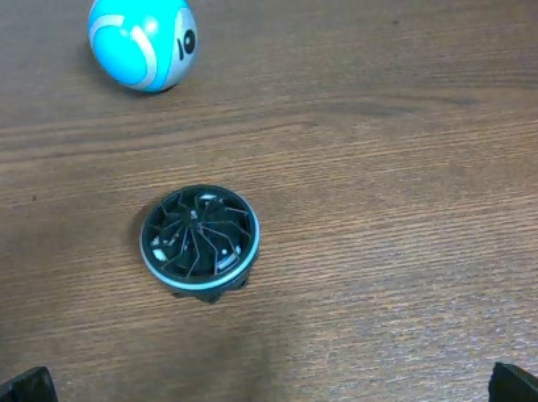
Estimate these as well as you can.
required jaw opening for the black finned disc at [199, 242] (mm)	51
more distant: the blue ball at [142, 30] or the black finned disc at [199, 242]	blue ball
